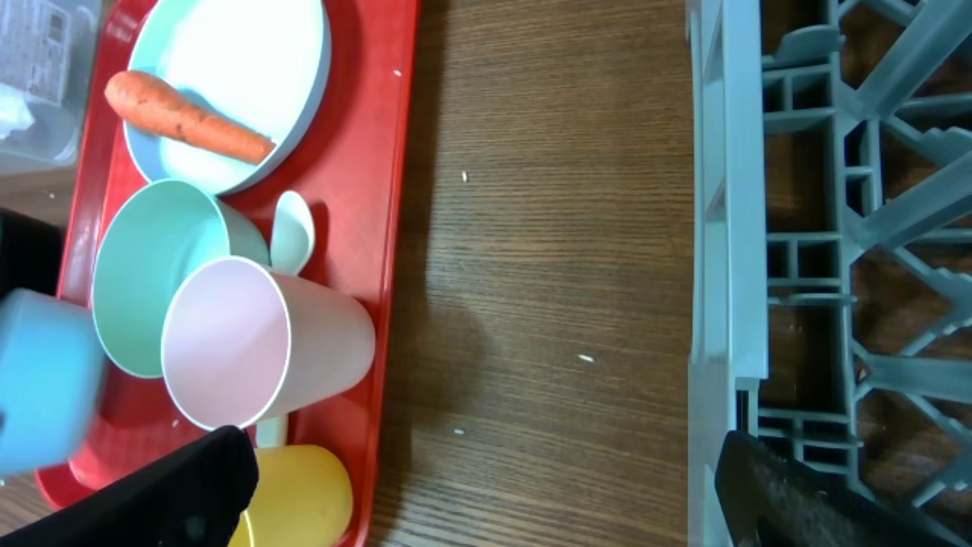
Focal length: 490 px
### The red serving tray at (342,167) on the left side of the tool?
yes

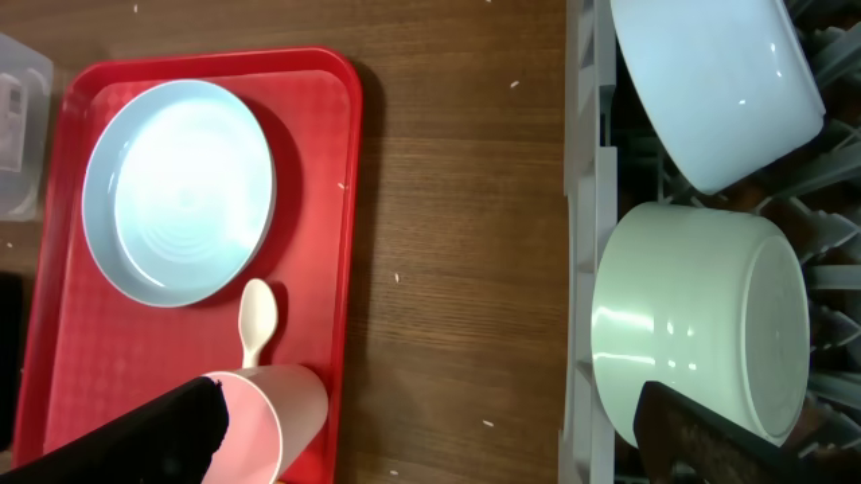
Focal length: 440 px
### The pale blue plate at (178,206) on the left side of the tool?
yes

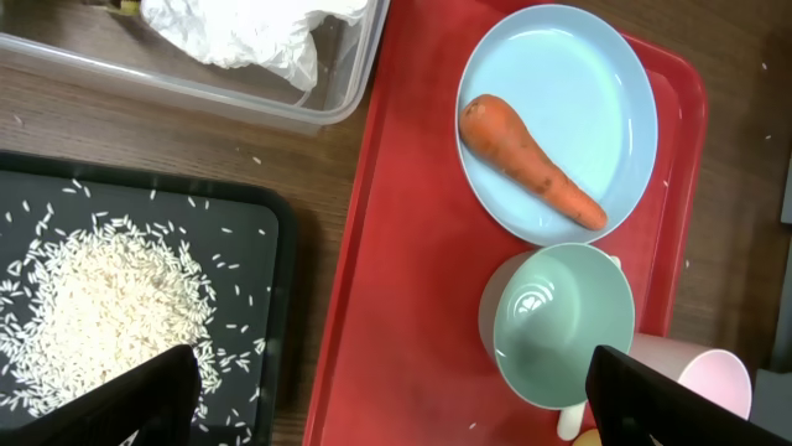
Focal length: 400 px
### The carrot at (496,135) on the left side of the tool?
no

